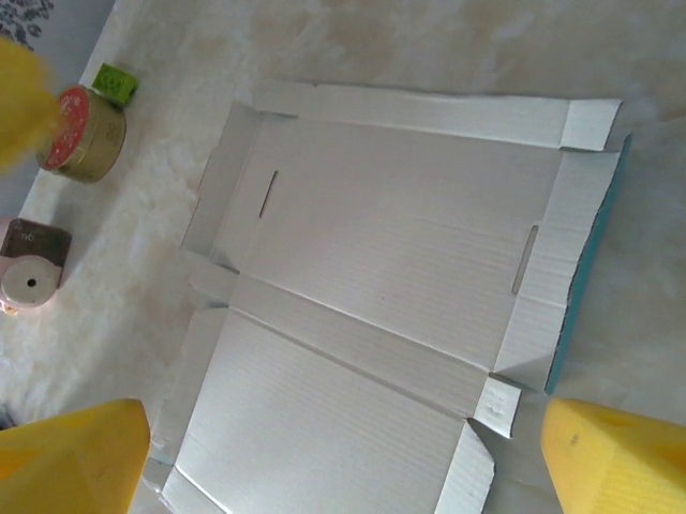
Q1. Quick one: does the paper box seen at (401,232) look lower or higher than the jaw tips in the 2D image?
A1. higher

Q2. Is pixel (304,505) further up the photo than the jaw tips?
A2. no

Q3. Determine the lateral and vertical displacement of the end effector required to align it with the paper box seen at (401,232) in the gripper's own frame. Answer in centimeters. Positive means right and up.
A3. (3.7, -2.9)

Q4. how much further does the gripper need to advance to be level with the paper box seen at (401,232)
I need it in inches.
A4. 7.2

